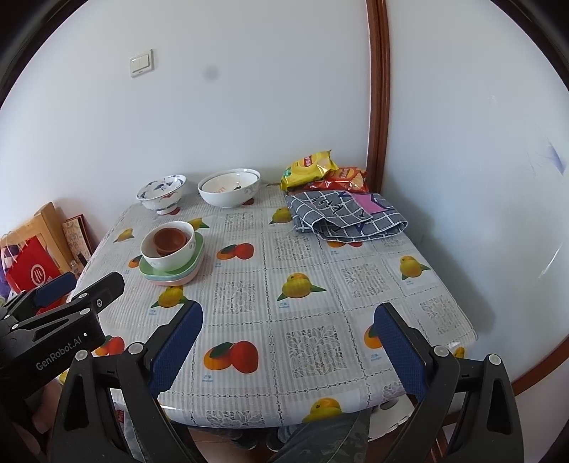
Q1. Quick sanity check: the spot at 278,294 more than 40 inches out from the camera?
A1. Nope.

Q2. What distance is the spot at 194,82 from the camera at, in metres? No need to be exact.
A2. 0.53 metres.

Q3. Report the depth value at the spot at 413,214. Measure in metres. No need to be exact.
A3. 0.63 metres.

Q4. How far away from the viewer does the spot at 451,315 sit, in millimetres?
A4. 313 millimetres.

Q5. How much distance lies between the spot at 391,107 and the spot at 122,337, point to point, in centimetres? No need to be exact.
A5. 99 centimetres.

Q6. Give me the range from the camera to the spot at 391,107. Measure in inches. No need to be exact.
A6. 24 inches.

